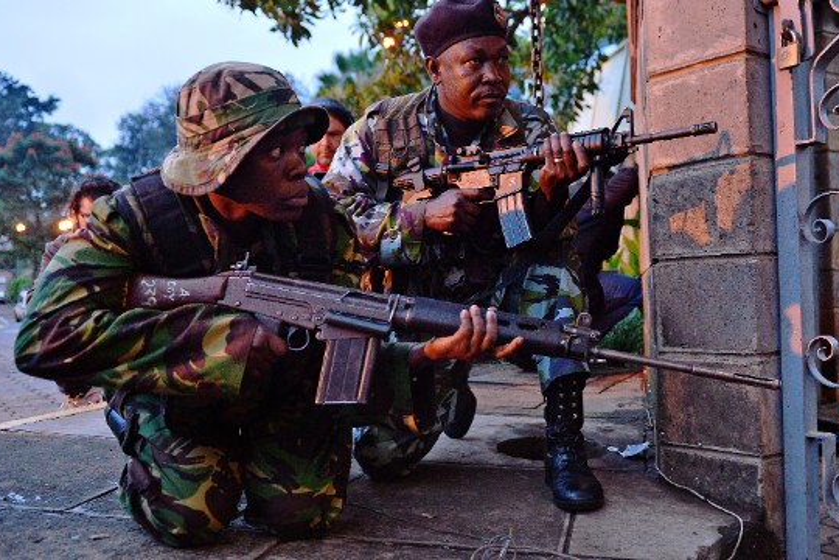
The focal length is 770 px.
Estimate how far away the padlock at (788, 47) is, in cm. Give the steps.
Edges: (790, 19), (785, 70)
Physical size ≈ 14.4 cm
Size in the image = sqrt((790 - 785)^2 + (70 - 19)^2) = 51 px
Depth = focal length * physical size / size in the image = 770 * 14.4 / 51 = 217.4 cm
